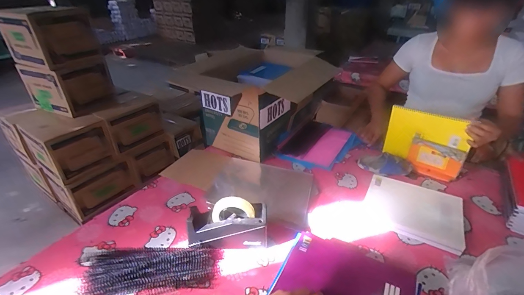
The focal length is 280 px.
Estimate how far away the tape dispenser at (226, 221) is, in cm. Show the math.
Edges: (186, 221), (266, 221)
Actual size ≈ 20.5 cm
Size in the image = 266 − 186 = 80 px
Distance from the camera = focal length × actual size ÷ size in the image = 280 × 20.5 ÷ 80 = 71.8 cm
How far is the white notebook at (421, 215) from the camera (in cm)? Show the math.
Edges: (365, 195), (464, 231)
Actual size ≈ 30.4 cm
Size in the image = √((464 − 365)² + (231 − 195)²) = 105 px
Distance from the camera = focal length × actual size ÷ size in the image = 280 × 30.4 ÷ 105 = 81.1 cm
